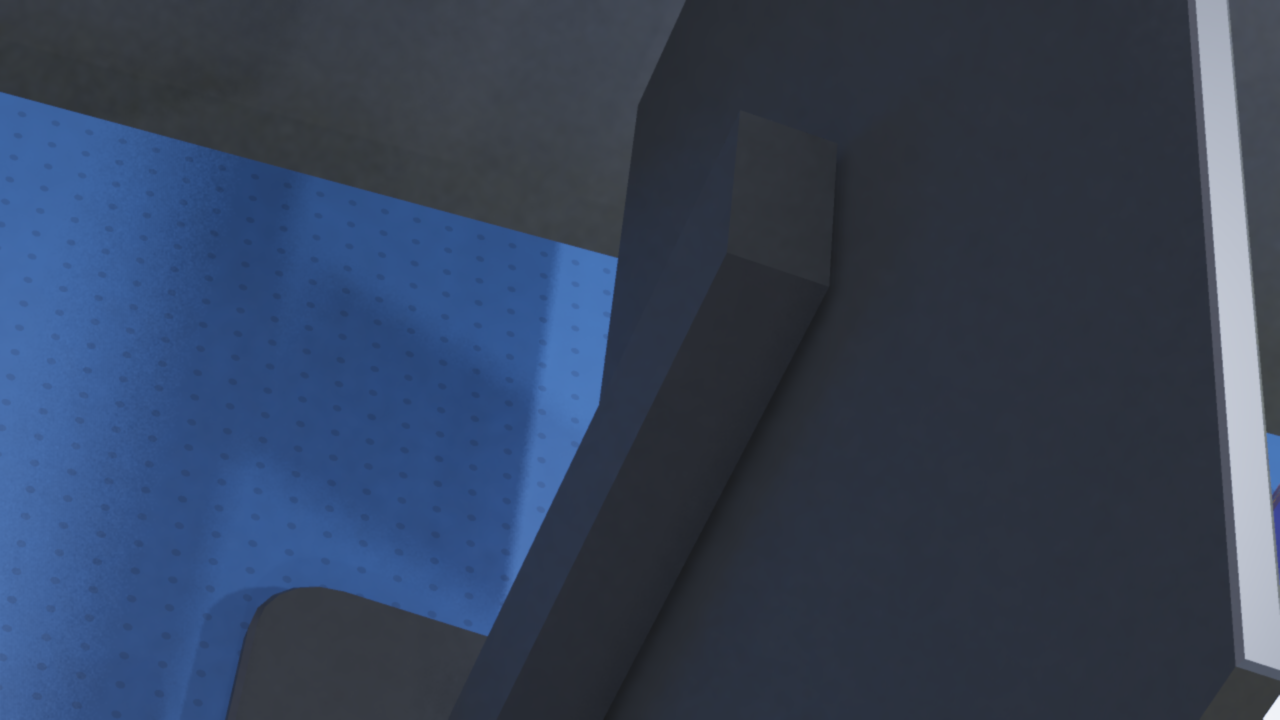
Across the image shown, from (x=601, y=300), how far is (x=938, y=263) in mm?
514

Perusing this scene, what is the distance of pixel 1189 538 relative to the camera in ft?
1.74

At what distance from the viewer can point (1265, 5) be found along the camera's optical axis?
1.26m

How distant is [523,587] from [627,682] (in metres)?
0.05

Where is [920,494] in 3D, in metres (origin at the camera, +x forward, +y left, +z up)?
(0.686, -0.054, -0.026)

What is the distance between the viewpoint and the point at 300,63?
1.27 m

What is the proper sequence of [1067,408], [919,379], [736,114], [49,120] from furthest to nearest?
[49,120]
[736,114]
[919,379]
[1067,408]

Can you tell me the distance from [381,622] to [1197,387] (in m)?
0.56

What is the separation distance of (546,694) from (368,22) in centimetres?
41.6

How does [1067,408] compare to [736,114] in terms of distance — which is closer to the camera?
[1067,408]

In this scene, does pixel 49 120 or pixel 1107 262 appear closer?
pixel 1107 262

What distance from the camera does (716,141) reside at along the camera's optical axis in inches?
40.64

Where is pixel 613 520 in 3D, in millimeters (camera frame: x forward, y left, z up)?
(868, 6, -39)

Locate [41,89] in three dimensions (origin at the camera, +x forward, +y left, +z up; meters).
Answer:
(1.281, 0.214, 0.097)

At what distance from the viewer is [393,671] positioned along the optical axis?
3.487 ft

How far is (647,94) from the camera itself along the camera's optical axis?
1.19 metres

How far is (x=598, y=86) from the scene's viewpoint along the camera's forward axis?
1284 millimetres

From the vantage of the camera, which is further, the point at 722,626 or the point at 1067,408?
the point at 722,626

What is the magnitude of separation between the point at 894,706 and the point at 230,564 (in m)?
0.46

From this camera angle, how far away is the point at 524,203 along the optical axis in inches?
51.94

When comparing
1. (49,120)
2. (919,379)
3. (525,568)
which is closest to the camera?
(919,379)

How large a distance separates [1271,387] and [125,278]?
0.47 metres

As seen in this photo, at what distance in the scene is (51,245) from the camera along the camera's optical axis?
3.808 feet
